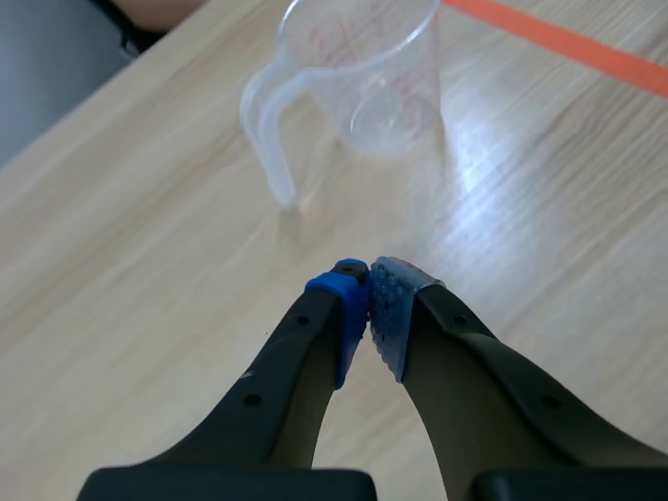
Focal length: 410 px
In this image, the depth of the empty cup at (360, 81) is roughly 217 mm.
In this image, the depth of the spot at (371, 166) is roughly 281 mm.
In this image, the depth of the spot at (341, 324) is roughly 106 mm.
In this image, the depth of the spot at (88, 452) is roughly 254 mm.
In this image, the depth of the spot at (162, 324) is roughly 279 mm.
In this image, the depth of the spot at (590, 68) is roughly 260 mm.
